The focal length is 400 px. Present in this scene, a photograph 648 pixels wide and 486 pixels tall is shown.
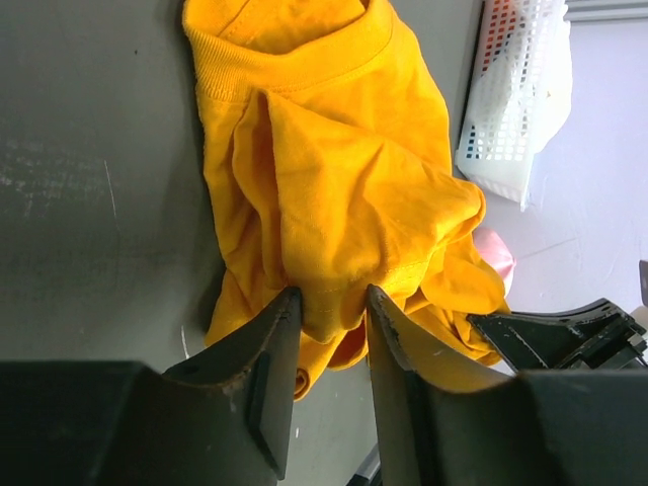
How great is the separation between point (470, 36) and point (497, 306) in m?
0.387

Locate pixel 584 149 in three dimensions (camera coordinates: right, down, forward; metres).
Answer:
(0.460, -0.170, 0.705)

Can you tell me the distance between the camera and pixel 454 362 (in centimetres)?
7.6

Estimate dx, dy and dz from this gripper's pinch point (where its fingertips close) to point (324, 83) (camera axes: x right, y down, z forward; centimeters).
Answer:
(-0.3, -8.8, 2.1)

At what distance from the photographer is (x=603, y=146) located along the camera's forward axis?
2.275ft

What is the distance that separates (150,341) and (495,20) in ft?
2.049

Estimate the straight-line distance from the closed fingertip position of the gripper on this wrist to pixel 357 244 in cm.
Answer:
2.1

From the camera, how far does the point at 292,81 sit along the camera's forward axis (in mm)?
156

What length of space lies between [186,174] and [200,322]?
0.062m

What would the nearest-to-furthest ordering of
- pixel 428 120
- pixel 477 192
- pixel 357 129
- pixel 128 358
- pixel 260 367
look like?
1. pixel 260 367
2. pixel 128 358
3. pixel 357 129
4. pixel 477 192
5. pixel 428 120

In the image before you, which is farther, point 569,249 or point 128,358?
point 569,249

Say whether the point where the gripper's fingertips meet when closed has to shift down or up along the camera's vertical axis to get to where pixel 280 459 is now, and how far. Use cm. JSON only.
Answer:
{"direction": "down", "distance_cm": 2.9}

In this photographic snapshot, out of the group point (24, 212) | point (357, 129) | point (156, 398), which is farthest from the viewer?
point (357, 129)

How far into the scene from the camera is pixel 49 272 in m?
0.106

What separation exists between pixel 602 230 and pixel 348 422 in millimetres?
601

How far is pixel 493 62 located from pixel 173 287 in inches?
22.55

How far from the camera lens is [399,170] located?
0.625ft

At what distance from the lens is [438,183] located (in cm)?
21.2

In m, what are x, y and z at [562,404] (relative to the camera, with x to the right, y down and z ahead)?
(0.019, 0.013, 0.032)

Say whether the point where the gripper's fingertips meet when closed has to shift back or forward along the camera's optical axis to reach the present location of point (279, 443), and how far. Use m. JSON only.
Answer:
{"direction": "back", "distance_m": 0.064}

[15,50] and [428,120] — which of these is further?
[428,120]

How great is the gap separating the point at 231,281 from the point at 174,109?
0.071 meters

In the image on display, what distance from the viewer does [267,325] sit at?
0.101 metres

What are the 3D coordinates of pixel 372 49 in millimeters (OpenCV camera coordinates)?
(19, -87, 175)

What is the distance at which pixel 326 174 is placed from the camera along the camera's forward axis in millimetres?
145

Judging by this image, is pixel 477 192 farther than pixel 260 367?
Yes

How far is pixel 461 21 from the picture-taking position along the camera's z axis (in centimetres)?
48.1
